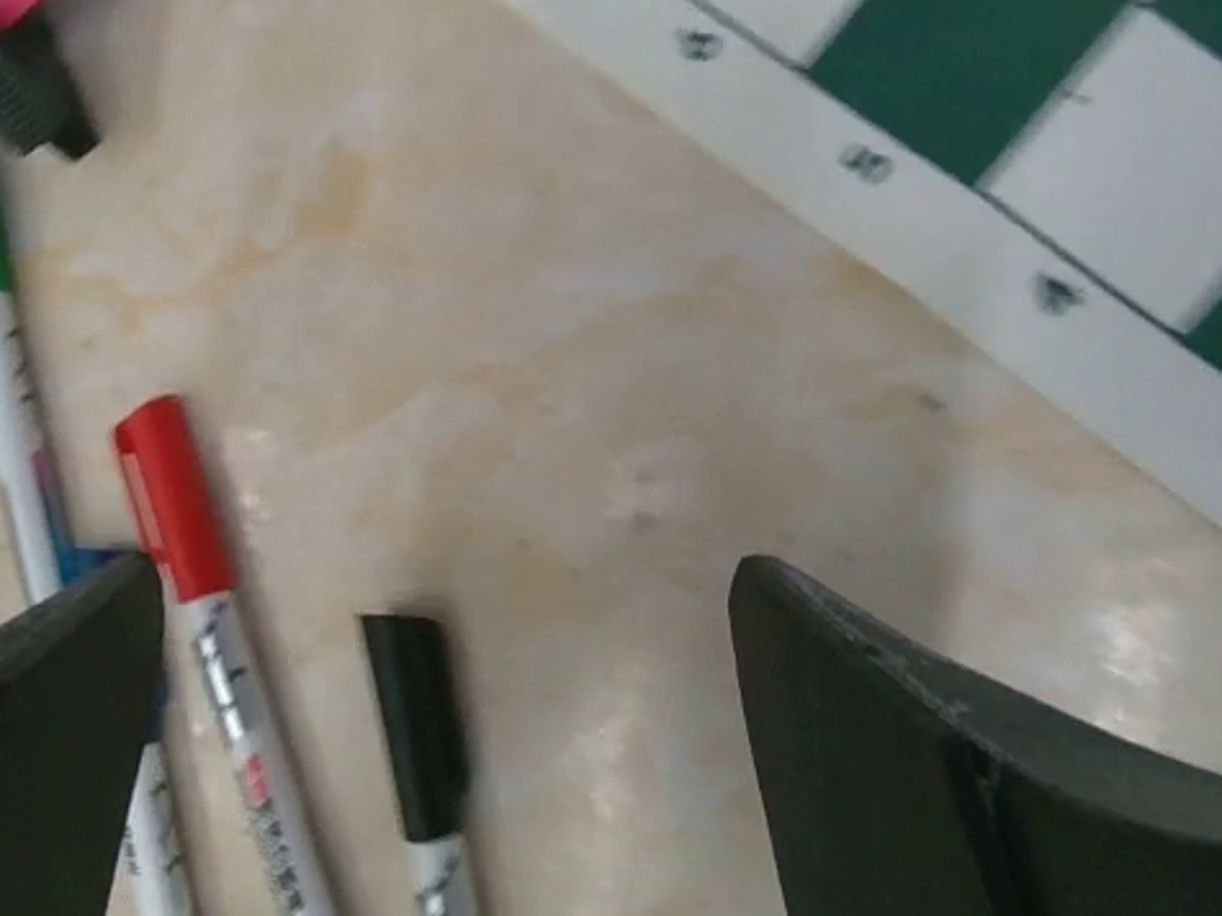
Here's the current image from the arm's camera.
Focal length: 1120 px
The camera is 20 cm above the tabletop.
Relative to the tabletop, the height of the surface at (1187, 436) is 0 cm.
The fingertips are 6 cm off the tabletop.
